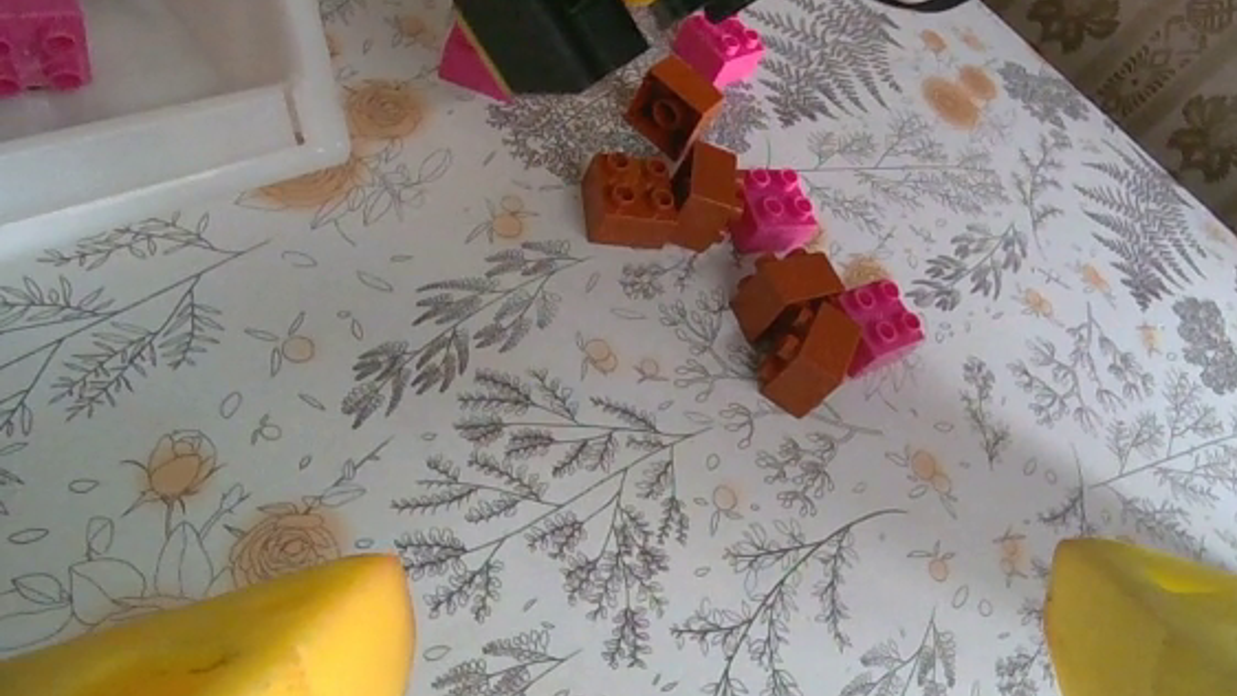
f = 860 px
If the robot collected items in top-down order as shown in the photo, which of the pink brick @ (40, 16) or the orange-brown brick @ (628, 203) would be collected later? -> the orange-brown brick
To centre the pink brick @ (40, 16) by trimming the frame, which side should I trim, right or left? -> right
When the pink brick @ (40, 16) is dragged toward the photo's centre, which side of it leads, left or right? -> right
